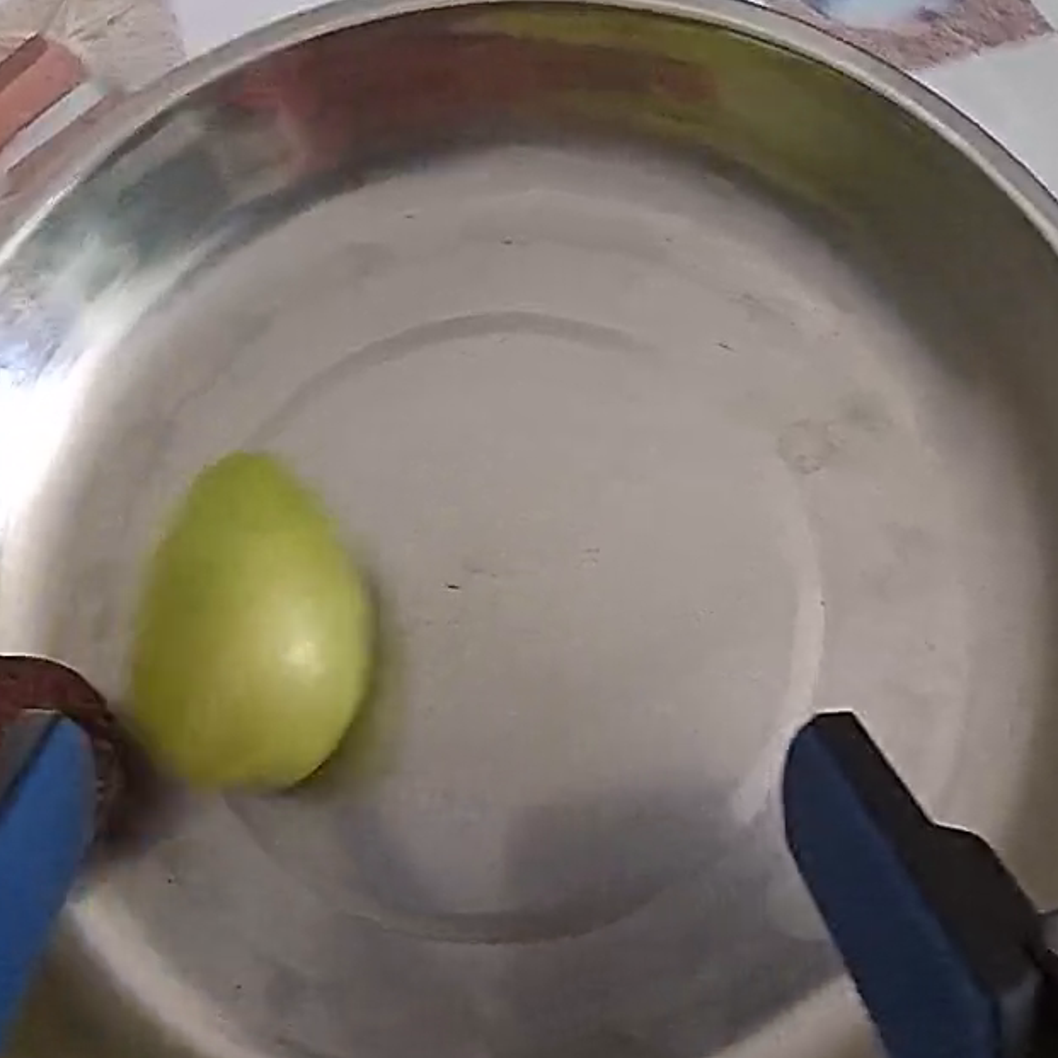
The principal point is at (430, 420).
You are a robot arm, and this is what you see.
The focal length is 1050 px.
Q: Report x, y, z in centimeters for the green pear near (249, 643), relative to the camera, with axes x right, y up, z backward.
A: (-2.7, -2.9, -15.3)
